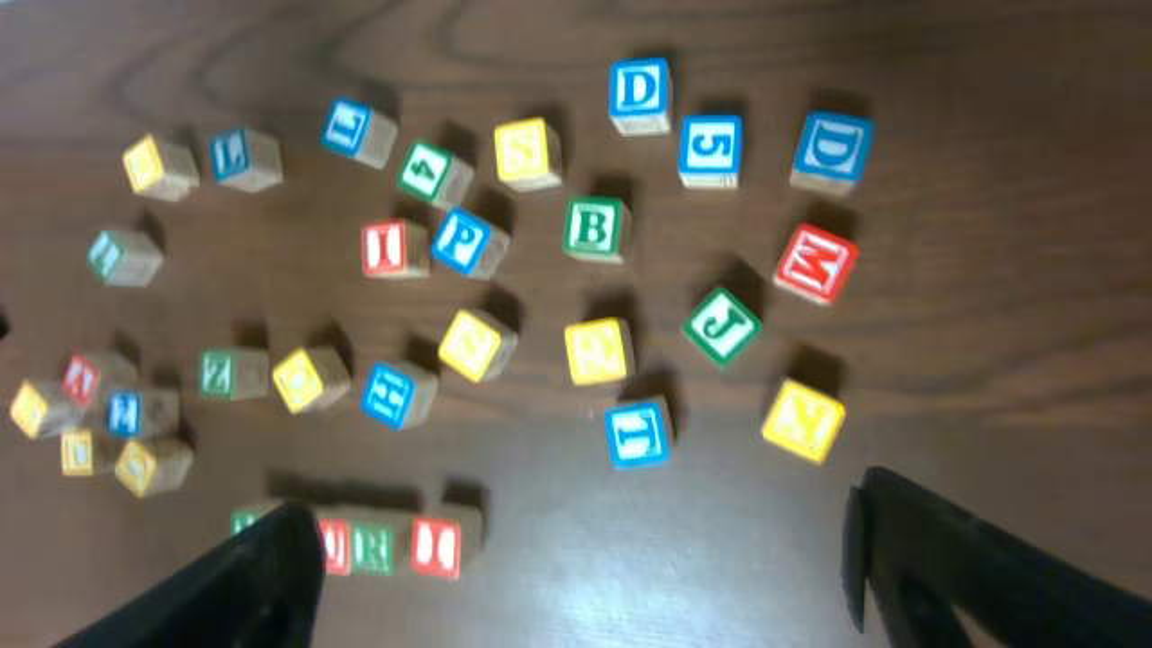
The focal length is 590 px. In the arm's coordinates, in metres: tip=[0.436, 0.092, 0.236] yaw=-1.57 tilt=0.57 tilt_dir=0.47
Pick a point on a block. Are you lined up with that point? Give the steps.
Block: at (805, 416)
Going straight down, the gripper lands at: (692, 414)
Gap right in the picture ≈ 0.056 m
Gap up in the picture ≈ 0.003 m
Picture right, in the arm's axes = (cos(yaw), sin(yaw)) = (cos(-1.57), sin(-1.57)) = (0.001, -1.000)
Picture up, in the arm's axes = (-sin(yaw), cos(yaw)) = (1.000, 0.001)
Move = gap right × picture right + gap up × picture up = 0.056 × (0.001, -1.000) + 0.003 × (1.000, 0.001) = (0.003, -0.056) m
Goal = tip + move = (0.436, 0.092) + (0.003, -0.056) = (0.439, 0.036) m
Distance to move = √(0.003² + (-0.056)²) = 0.056 m
Lined up (within 0.02 m)? 0.056 ≥ 0.02, so no
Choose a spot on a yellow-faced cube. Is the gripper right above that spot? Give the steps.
Yellow-faced cube: at (598, 341)
Going straight down, the gripper lands at: (692, 414)
Gap right in the picture ≈ -0.047 m
Gap up in the picture ≈ 0.040 m
Picture right, in the arm's axes = (cos(yaw), sin(yaw)) = (cos(-1.57), sin(-1.57)) = (0.001, -1.000)
Picture up, in the arm's axes = (-sin(yaw), cos(yaw)) = (1.000, 0.001)
Move = gap right × picture right + gap up × picture up = -0.047 × (0.001, -1.000) + 0.040 × (1.000, 0.001) = (0.040, 0.047) m
Goal = tip + move = (0.436, 0.092) + (0.040, 0.047) = (0.476, 0.139) m
Distance to move = √(0.040² + 0.047²) = 0.062 m
Lined up (within 0.02 m)? 0.062 ≥ 0.02, so no
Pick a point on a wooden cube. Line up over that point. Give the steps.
Wooden cube: at (162, 170)
Going straight down, the gripper lands at: (692, 414)
Gap right in the picture ≈ -0.355 m
Gap up in the picture ≈ 0.160 m
Picture right, in the arm's axes = (cos(yaw), sin(yaw)) = (cos(-1.57), sin(-1.57)) = (0.001, -1.000)
Picture up, in the arm's axes = (-sin(yaw), cos(yaw)) = (1.000, 0.001)
Move = gap right × picture right + gap up × picture up = -0.355 × (0.001, -1.000) + 0.160 × (1.000, 0.001) = (0.160, 0.355) m
Goal = tip + move = (0.436, 0.092) + (0.160, 0.355) = (0.596, 0.447) m
Distance to move = √(0.160² + 0.355²) = 0.389 m
Lined up before the move (within 0.02 m)? 0.389 ≥ 0.02, so no
